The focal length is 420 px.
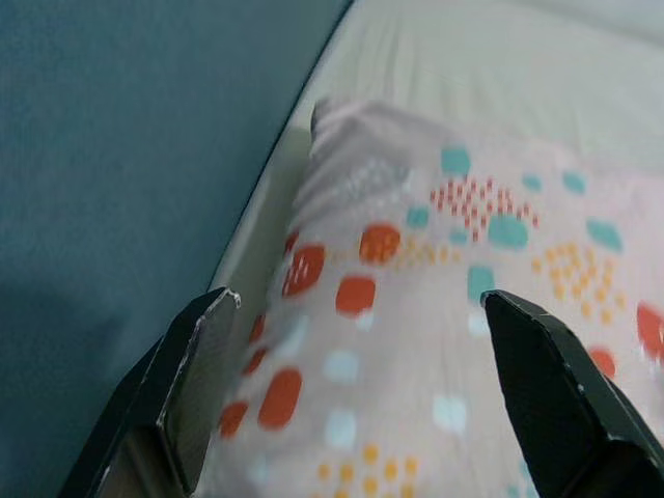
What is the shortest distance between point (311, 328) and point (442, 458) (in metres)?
0.093

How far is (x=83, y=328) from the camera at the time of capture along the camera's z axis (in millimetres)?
228

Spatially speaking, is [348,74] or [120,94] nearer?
[120,94]

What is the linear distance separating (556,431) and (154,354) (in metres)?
0.077

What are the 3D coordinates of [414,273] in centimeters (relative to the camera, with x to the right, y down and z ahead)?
(4.8, 1.6, 25.0)

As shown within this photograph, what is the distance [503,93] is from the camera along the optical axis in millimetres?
611

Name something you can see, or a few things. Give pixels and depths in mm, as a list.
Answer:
- pillow (436, 300): 236 mm
- headboard (125, 146): 225 mm

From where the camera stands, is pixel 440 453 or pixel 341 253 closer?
pixel 440 453

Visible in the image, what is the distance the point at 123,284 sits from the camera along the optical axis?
256 mm

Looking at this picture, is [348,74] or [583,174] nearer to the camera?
[583,174]

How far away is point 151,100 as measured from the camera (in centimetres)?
23.8

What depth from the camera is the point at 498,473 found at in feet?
0.656

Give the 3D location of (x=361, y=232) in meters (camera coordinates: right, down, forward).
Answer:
(0.018, -0.009, 0.273)

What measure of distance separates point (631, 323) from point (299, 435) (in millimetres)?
204

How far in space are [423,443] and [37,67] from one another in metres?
0.231

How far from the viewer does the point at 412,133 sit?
320 mm

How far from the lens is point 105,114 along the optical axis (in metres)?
0.204

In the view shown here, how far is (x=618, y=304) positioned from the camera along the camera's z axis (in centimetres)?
25.1
